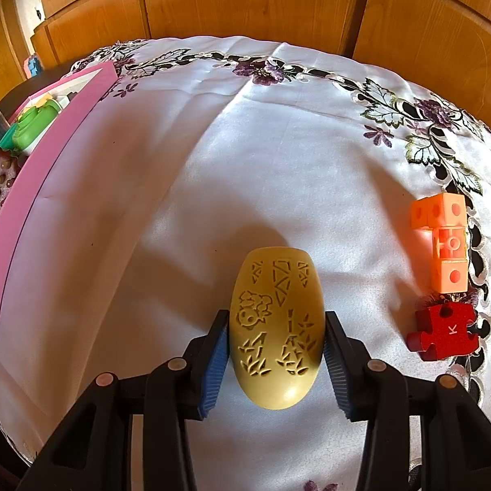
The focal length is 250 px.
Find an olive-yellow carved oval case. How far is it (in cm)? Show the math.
Pixel: (278, 305)
Edge pixels: (229, 328), (324, 328)
Size in pixels = 324 − 229 = 95 px
Physical size ≈ 4.1 cm
Depth = focal length × physical size / size in pixels = 250 × 4.1 / 95 = 10.8 cm
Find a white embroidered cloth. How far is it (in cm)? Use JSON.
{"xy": [219, 149], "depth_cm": 16.5}
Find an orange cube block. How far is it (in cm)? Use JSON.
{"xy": [447, 276], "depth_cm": 12.0}
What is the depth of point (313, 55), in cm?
25.2
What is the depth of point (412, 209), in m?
0.156
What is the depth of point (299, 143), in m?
0.176
